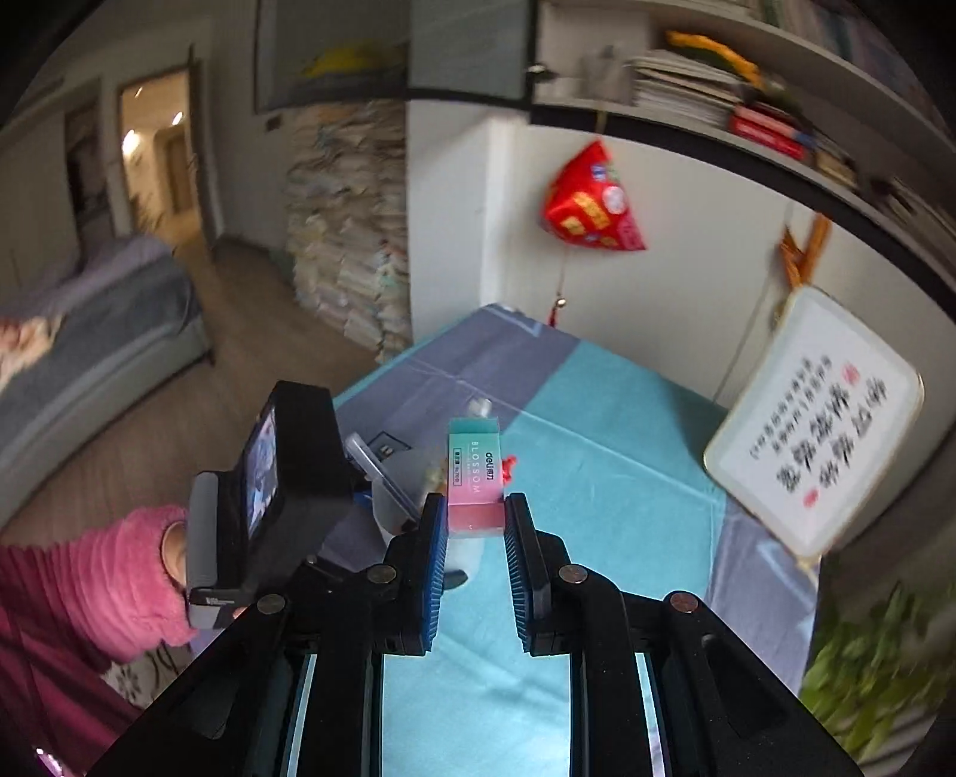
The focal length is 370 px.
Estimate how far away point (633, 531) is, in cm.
29.7
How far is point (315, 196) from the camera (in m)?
1.113
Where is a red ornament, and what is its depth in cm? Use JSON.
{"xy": [585, 203], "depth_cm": 46.9}
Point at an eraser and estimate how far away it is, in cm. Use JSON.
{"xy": [476, 484], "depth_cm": 12.6}
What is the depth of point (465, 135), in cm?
57.4
